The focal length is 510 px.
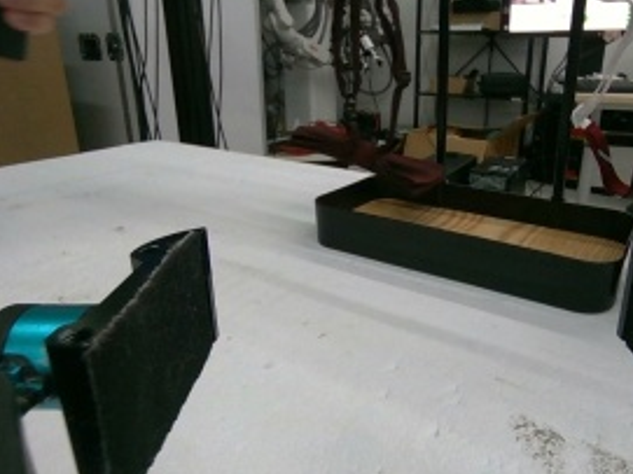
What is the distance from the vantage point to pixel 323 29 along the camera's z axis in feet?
9.58

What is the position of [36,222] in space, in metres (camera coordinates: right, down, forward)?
(-0.220, -0.011, 0.422)

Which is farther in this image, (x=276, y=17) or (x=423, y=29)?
(x=423, y=29)

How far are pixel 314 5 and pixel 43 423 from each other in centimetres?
301.2

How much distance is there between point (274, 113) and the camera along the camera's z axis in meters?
3.17

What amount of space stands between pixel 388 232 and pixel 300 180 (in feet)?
0.73

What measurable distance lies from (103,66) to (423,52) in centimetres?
196.6

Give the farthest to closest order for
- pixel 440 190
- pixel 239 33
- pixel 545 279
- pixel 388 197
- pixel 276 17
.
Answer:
pixel 276 17 → pixel 239 33 → pixel 388 197 → pixel 440 190 → pixel 545 279

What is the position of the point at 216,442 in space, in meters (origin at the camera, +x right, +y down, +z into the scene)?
(-0.036, 0.074, 0.186)

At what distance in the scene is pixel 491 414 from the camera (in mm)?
189

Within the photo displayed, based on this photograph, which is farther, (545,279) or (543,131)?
(543,131)

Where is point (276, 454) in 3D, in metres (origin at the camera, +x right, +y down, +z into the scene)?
(-0.013, 0.076, 0.179)

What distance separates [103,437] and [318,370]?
6.33 inches

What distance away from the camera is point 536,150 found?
2647 millimetres

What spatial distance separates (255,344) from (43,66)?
6.561 ft

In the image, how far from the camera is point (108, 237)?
38.6 cm

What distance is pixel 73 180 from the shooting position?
548 millimetres

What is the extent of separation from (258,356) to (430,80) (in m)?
3.33

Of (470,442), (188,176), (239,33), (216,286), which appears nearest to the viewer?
(470,442)

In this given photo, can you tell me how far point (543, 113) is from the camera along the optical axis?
2.56 metres

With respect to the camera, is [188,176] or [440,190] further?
[188,176]

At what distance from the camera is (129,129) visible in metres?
2.22

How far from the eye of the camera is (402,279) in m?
0.30
